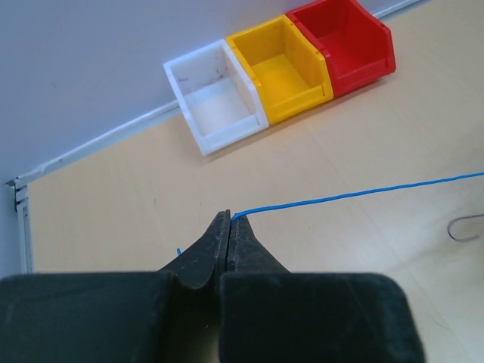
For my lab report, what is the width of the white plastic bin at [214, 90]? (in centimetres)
12 cm
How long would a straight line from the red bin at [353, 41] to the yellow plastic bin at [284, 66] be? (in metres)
0.14 m
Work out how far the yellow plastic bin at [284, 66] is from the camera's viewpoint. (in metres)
0.57 m
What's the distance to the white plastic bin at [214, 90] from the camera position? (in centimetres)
57 cm
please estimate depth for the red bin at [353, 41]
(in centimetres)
56 cm
